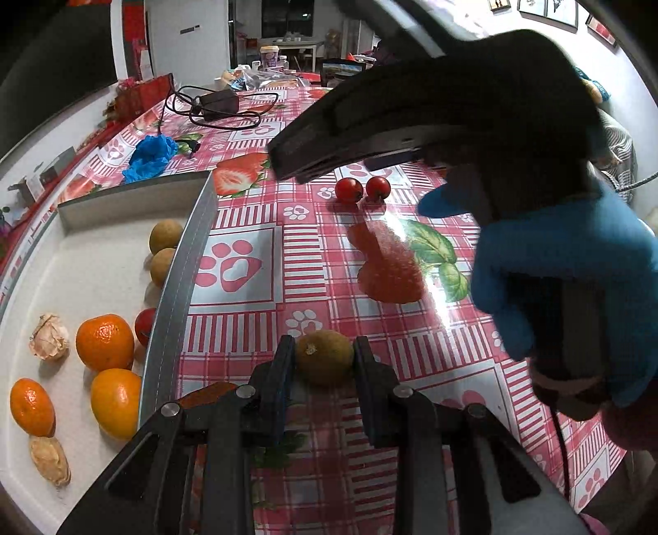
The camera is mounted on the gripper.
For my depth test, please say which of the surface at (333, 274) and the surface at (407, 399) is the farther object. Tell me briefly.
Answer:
Looks like the surface at (333, 274).
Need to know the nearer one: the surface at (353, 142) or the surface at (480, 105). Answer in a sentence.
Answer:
That would be the surface at (480, 105).
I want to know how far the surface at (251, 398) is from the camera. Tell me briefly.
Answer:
Depth: 7.3 cm.
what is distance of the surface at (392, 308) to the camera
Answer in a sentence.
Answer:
It's roughly 14.5 cm from the lens.
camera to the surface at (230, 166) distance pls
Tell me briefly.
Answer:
Looks like 23.5 cm.
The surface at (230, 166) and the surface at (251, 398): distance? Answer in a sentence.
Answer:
They're about 23.8 cm apart.
